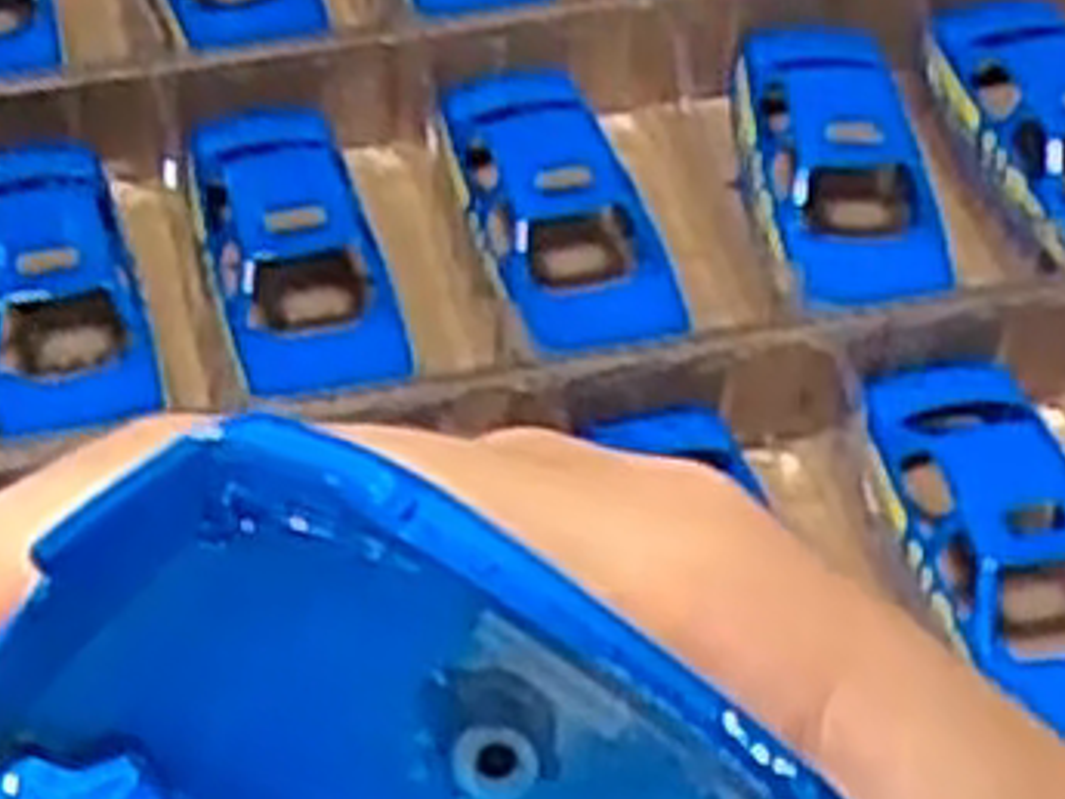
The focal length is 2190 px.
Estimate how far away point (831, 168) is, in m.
0.642
